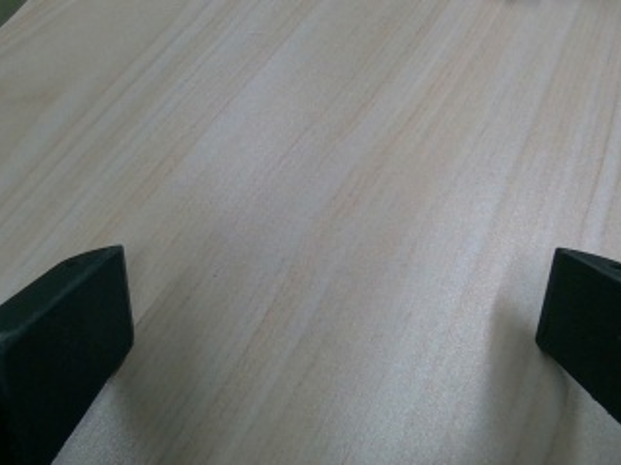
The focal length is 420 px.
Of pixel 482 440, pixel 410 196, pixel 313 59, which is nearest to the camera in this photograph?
pixel 482 440

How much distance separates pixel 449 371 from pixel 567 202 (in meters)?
0.059

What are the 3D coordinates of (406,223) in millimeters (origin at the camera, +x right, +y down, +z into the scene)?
(25, -2, 112)

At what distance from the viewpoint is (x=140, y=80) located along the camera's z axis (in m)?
0.132

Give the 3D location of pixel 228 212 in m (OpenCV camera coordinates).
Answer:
(-0.022, -0.005, 0.112)

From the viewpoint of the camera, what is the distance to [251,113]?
12.7 cm

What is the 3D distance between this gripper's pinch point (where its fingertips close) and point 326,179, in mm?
23

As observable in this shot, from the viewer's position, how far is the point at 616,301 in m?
0.072

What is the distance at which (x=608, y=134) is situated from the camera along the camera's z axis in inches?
5.05

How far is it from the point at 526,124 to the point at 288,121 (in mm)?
72

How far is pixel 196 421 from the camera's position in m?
0.088

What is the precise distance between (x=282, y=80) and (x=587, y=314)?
0.339 ft

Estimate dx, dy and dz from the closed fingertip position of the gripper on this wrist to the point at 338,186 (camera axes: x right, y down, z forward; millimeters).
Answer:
(2, -20, 3)

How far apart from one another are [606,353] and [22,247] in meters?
0.130

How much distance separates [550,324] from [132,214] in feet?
0.334

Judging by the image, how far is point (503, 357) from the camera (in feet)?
0.319

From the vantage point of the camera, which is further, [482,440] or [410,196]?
[410,196]

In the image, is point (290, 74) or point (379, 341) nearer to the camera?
point (379, 341)

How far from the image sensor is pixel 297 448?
0.286ft

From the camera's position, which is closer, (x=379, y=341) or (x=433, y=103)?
(x=379, y=341)

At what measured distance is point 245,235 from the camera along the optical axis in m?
0.109

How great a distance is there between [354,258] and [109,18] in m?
0.122

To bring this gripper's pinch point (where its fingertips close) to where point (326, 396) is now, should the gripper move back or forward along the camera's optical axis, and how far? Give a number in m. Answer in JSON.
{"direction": "back", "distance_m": 0.022}

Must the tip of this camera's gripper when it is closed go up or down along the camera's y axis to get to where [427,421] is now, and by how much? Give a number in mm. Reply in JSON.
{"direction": "down", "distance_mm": 33}

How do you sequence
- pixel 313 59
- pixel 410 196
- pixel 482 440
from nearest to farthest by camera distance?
1. pixel 482 440
2. pixel 410 196
3. pixel 313 59

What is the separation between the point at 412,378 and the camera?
9.4 centimetres

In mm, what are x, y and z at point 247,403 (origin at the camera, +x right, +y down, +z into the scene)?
(-14, 37, 90)
